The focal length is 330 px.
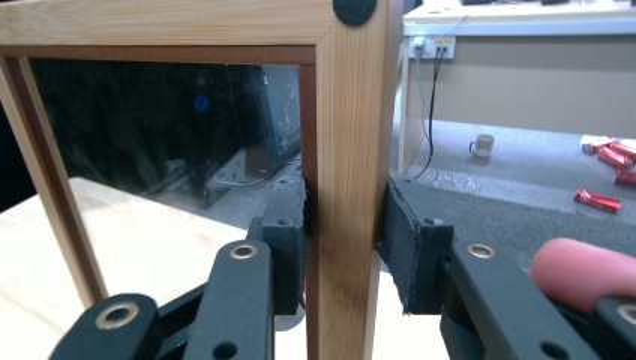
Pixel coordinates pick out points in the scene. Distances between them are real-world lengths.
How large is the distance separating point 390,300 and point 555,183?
152.1 centimetres

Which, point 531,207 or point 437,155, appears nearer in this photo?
point 531,207

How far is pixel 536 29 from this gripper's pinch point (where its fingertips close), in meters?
1.30

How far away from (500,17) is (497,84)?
0.24 metres

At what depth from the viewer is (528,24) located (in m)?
1.08

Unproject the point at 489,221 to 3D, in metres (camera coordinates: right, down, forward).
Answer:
(0.702, 0.170, 1.323)

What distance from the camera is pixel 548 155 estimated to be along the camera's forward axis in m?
1.65

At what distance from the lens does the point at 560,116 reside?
1191 mm

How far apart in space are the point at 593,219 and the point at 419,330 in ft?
4.52

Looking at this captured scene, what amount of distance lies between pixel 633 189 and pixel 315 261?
1.86 meters

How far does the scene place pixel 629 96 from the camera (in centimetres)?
106.9

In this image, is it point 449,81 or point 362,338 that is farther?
point 449,81

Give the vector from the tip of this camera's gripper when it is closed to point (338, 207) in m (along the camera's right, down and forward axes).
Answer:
(-0.003, 0.002, -0.019)

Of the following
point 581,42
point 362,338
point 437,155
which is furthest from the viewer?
point 437,155

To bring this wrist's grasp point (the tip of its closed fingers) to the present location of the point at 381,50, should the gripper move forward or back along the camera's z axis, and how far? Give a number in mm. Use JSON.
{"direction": "back", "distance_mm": 36}

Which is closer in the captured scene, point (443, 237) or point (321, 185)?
point (443, 237)

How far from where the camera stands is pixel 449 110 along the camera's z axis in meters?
1.38

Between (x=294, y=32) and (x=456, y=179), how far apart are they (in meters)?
1.64

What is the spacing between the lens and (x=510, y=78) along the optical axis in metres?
1.20

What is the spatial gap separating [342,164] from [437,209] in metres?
0.03

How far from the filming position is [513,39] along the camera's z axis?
1130mm

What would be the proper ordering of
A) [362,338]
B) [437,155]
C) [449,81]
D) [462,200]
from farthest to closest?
[437,155] → [462,200] → [449,81] → [362,338]

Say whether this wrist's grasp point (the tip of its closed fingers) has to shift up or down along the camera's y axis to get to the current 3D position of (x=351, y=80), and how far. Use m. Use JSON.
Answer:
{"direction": "up", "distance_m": 0.031}

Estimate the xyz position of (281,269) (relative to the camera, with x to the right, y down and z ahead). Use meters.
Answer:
(-0.008, 0.021, 0.075)

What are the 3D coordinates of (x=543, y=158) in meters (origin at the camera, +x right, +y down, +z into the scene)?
(1.142, -0.108, 1.634)

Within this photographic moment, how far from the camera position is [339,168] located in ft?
0.29

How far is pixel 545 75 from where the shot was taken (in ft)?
3.75
